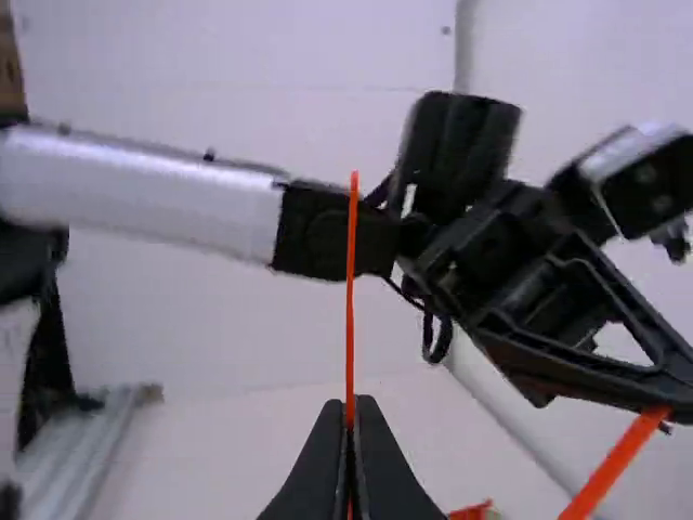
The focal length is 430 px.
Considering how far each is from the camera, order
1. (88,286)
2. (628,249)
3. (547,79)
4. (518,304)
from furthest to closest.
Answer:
(88,286)
(547,79)
(628,249)
(518,304)

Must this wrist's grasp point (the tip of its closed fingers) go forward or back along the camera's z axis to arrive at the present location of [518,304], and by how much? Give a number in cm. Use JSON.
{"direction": "forward", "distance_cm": 8.4}

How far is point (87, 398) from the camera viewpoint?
0.779m

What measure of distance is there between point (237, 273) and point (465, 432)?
51.1 cm

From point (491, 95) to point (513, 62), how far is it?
77mm

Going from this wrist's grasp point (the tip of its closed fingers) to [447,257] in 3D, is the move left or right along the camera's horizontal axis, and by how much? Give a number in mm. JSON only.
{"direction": "right", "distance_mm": 44}

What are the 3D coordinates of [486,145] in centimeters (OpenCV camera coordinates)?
(8.0, -6.9, 24.4)

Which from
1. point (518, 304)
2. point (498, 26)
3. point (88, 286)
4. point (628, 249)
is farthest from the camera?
point (88, 286)

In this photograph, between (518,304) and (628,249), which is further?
(628,249)

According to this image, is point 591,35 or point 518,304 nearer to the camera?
point 518,304

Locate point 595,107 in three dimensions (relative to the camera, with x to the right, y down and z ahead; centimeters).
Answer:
(32.5, -20.7, 55.4)

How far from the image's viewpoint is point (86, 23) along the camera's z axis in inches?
27.43

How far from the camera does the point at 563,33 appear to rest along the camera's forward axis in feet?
1.940

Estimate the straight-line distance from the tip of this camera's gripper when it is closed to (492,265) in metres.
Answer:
0.121

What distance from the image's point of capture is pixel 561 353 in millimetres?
164

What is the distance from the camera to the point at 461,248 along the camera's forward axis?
187 mm

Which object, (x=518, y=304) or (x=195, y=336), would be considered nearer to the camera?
(x=518, y=304)

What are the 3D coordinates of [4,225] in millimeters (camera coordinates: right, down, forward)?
(-229, -26, 281)

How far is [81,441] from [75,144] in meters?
0.620

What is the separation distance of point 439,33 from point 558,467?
31.25 inches

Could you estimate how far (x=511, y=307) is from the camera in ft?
0.587

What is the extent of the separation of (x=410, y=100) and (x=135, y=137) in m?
0.517

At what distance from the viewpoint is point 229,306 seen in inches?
33.25

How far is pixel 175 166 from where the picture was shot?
0.835ft

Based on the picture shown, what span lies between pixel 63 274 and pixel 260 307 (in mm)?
362

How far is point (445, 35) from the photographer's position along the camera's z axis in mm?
822

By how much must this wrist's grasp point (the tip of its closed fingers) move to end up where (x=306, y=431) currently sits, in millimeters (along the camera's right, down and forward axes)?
(-73, 260, 656)
